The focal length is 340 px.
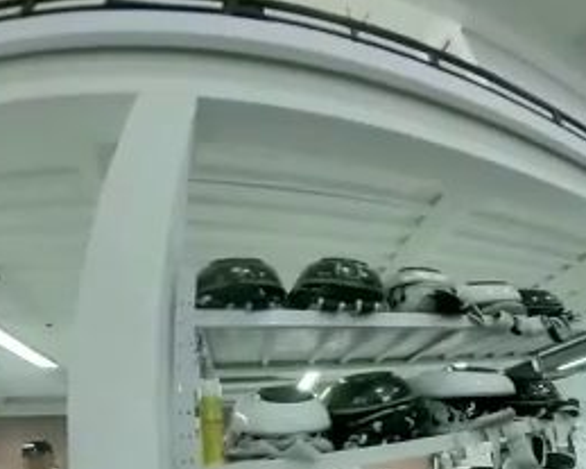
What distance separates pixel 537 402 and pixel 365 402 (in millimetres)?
681

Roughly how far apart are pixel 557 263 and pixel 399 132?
2565 millimetres

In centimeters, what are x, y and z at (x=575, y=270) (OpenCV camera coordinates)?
(287.8, 18.3, 279.2)

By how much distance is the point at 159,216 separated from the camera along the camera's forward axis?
998 mm

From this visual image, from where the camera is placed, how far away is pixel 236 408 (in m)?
0.972

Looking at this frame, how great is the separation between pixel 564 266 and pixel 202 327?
3.425m

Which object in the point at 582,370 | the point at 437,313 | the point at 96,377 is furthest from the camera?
the point at 582,370

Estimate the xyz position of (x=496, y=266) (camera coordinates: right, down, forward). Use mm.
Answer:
(1834, 201, 2793)

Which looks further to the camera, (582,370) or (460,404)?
(582,370)

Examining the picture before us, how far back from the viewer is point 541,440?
2.673 ft

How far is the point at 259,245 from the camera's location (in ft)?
8.361

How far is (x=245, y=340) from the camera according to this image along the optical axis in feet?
3.891

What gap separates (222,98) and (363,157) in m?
0.610

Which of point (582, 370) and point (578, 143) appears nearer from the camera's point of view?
point (578, 143)

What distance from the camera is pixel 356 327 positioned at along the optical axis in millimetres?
1023

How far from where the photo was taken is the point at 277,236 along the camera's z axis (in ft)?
8.083

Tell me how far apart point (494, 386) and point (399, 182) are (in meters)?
1.413

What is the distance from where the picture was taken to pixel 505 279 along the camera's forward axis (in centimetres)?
300.1

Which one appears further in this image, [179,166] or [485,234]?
[485,234]

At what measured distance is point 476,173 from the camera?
5.114ft

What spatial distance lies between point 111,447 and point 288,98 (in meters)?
1.249

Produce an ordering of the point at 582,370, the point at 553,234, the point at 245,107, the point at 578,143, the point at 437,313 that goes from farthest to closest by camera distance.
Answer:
the point at 582,370 > the point at 553,234 > the point at 578,143 > the point at 245,107 > the point at 437,313

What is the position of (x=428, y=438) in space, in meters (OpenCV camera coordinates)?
(0.377, 0.589, 0.821)
